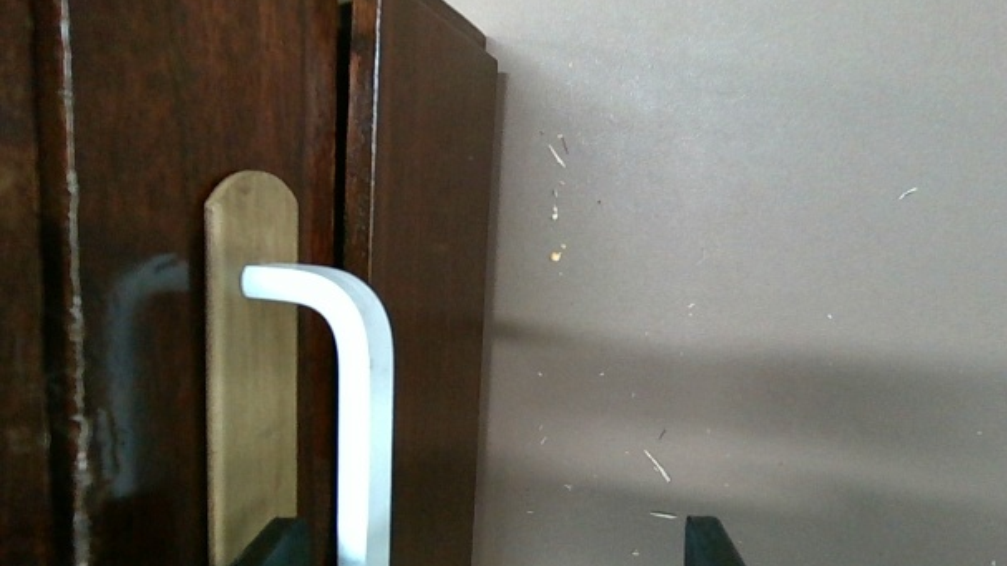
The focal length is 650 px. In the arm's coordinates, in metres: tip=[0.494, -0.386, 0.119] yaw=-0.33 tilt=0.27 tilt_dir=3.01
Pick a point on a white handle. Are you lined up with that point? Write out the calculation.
White handle: pixel (352, 309)
Spot straight below the gripper: (589, 391)
Error right in the picture ≈ -0.022 m
Error up in the picture ≈ 0.062 m
Picture right, in the arm's axes = (cos(yaw), sin(yaw)) = (cos(-0.33), sin(-0.33)) = (0.946, -0.324)
Picture up, in the arm's axes = (-sin(yaw), cos(yaw)) = (0.324, 0.946)
Move = error right × picture right + error up × picture up = -0.022 × (0.946, -0.324) + 0.062 × (0.324, 0.946) = (-0.001, 0.066) m
New position = tip + move = (0.494, -0.386) + (-0.001, 0.066) = (0.493, -0.320) m
Distance to move = √((-0.001)² + 0.066²) = 0.066 m
Lined up (within 0.02 m)? 0.066 ≥ 0.02, so no
